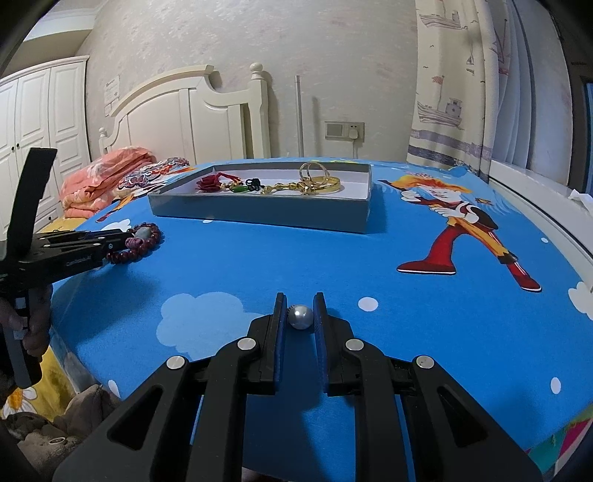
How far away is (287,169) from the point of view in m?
0.368

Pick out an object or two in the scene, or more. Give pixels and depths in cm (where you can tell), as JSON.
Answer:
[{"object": "bracelet", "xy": [138, 245]}, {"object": "curtain", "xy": [463, 81]}, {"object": "tray", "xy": [259, 214], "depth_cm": 22.8}, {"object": "grey pearl", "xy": [300, 317], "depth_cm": 11.4}]

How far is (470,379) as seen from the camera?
0.248ft

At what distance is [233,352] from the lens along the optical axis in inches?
2.68

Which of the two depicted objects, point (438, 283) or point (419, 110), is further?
point (419, 110)

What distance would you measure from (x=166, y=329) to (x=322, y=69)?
1.074 m

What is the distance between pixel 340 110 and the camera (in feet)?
2.843

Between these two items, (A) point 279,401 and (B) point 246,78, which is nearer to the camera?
(A) point 279,401

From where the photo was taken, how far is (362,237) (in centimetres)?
20.2

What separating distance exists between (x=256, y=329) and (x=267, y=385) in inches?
1.13

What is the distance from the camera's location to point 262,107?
890mm

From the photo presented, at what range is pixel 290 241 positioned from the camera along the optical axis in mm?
202

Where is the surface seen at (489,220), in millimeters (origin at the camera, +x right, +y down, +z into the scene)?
(251, -32, 223)

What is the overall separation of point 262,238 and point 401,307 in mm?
135

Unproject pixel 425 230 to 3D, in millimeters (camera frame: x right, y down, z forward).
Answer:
(130, -15, 208)

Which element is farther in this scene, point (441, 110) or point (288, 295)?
point (441, 110)

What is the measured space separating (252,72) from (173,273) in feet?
3.398

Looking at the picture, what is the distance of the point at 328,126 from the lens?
3.014 ft
